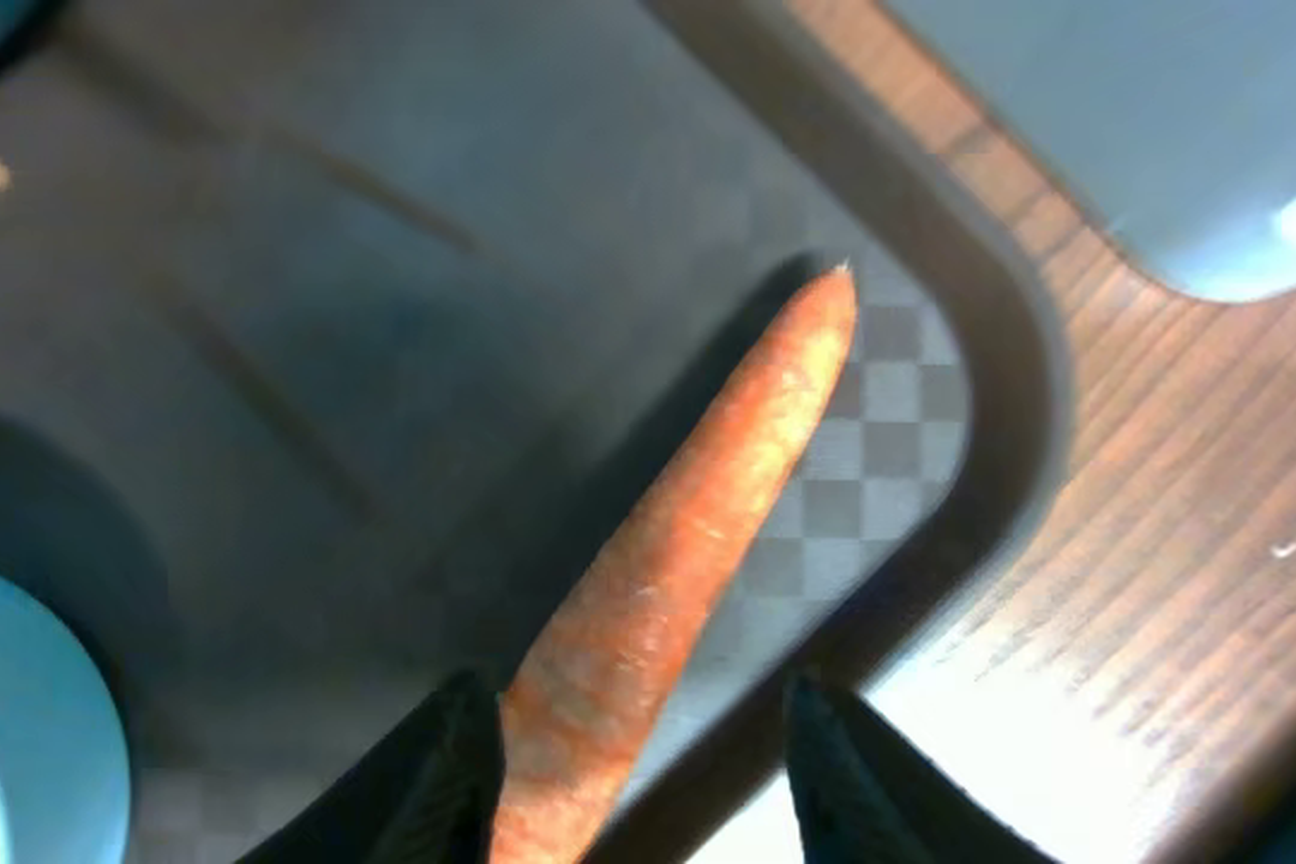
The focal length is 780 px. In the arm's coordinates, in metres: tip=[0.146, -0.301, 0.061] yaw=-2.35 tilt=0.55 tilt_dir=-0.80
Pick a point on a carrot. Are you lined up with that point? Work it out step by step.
Carrot: at (606, 661)
Spot straight below the gripper: (625, 647)
Offset right in the image ~ -0.004 m
Offset up in the image ~ -0.002 m
Image right, in the arm's axes = (cos(yaw), sin(yaw)) = (cos(-2.35), sin(-2.35)) = (-0.703, -0.711)
Image up, in the arm's axes = (-sin(yaw), cos(yaw)) = (0.711, -0.703)
Move = offset right * image right + offset up * image up = -0.004 * (-0.703, -0.711) + (-0.002) * (0.711, -0.703) = (0.001, 0.004) m
Goal = tip + move = (0.146, -0.301) + (0.001, 0.004) = (0.147, -0.297) m
Distance to move = sqrt(0.001**2 + 0.004**2) = 0.004 m
Lined up (within 0.02 m)? 0.004 < 0.02, so yes
